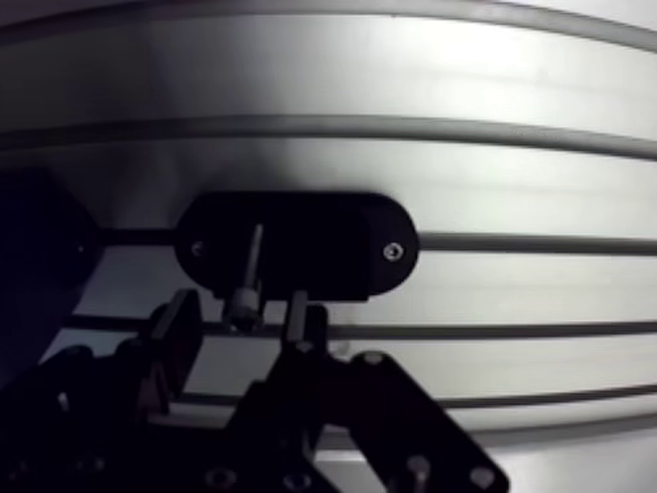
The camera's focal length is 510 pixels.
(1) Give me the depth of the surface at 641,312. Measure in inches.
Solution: approx. 9.2 in
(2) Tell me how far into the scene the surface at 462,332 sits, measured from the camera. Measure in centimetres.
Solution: approx. 24.4 cm
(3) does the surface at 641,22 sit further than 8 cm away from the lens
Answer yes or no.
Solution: yes
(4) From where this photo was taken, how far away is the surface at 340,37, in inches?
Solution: approx. 7.0 in
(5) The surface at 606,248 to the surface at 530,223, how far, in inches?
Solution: approx. 1.9 in
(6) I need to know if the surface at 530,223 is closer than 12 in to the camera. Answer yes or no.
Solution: yes
